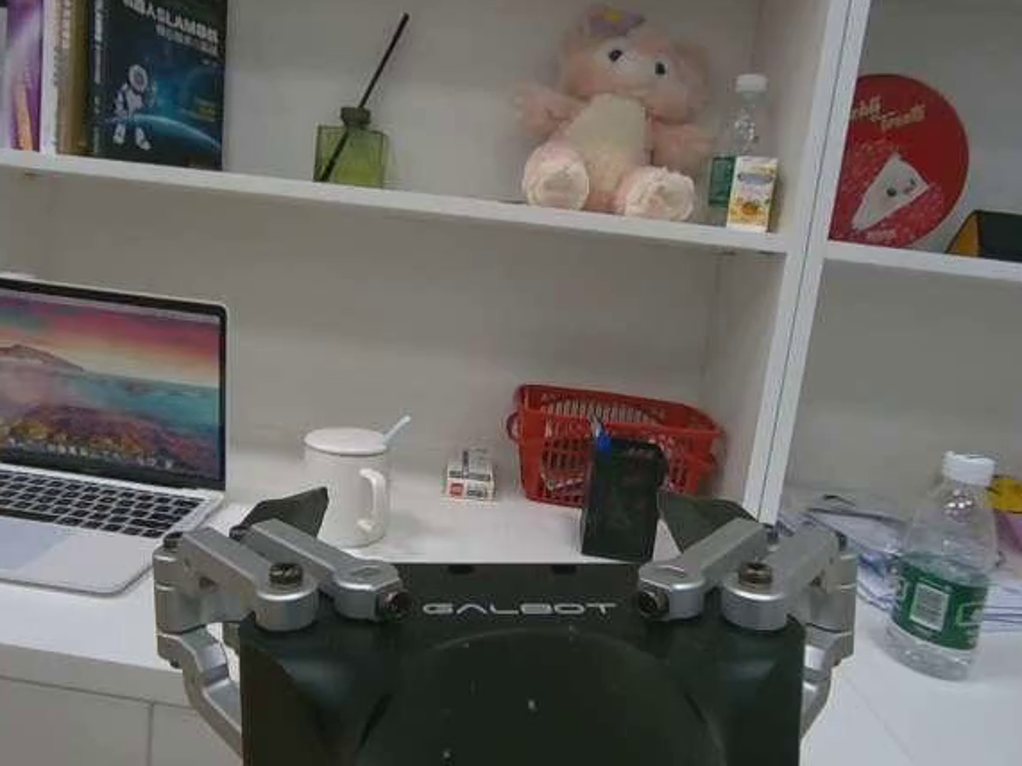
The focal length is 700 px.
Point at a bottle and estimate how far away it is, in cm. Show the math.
Location: (938, 561)
Edges: (921, 670), (970, 455)
Apparent size = √((970 - 921)² + (670 - 455)²) = 221 px
True size ≈ 17.2 cm
Distance = focal length × true size / apparent size = 700 × 17.2 / 221 = 54.5 cm
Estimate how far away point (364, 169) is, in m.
0.907
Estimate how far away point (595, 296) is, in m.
0.942
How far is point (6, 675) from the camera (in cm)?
45.1
